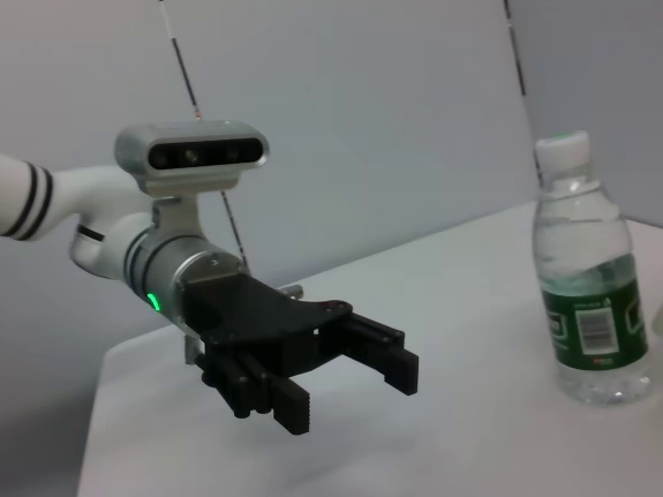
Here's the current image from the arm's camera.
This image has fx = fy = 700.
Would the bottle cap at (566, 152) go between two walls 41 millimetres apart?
Yep

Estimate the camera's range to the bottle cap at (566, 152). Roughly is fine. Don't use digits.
Four hundred twenty-eight millimetres

